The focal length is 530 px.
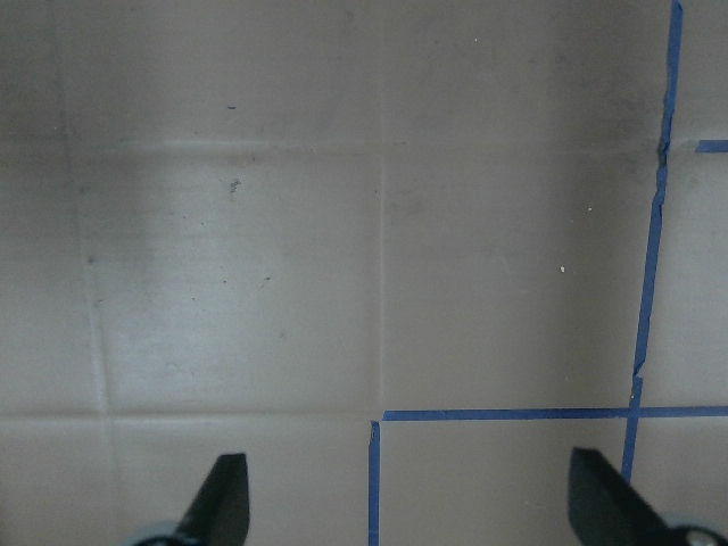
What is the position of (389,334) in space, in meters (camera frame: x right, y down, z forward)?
(0.016, 0.058, 0.465)

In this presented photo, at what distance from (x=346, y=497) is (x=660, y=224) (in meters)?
0.375

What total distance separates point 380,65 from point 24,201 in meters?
0.313

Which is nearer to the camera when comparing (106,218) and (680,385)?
(106,218)

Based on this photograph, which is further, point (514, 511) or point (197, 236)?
point (514, 511)

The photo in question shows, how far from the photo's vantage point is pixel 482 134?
0.429m

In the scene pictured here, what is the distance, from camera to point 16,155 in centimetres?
42.5

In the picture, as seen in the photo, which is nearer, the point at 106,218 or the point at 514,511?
the point at 106,218

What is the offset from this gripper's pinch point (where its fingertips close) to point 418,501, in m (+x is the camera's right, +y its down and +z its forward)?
(0.034, 0.161, 0.342)

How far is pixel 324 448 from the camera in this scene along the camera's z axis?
0.488m

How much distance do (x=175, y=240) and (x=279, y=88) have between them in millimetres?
153

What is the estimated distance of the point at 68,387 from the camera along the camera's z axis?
469 millimetres

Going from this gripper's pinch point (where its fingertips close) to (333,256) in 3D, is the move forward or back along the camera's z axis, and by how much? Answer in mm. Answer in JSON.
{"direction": "forward", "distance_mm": 290}

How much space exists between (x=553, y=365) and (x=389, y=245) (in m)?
0.185

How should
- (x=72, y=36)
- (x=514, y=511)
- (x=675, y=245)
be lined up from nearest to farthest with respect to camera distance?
(x=72, y=36) → (x=675, y=245) → (x=514, y=511)

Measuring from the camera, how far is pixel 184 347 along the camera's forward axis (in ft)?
1.523

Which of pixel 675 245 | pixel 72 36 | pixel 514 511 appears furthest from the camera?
pixel 514 511

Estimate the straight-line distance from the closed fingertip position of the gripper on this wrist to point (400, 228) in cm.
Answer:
30.1

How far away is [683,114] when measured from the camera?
42.8 centimetres

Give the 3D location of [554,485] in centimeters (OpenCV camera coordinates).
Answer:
(17.5, 20.6, 50.0)

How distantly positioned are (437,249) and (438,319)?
0.204 feet

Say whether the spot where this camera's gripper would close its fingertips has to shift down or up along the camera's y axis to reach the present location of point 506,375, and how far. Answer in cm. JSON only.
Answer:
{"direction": "down", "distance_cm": 3.6}

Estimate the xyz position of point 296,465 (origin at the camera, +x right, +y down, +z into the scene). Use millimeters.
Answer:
(-70, 183, 491)

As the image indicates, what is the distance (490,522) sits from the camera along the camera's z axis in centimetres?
50.8

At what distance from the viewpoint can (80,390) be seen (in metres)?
0.470

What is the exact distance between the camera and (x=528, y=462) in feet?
1.621

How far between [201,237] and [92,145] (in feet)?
0.369
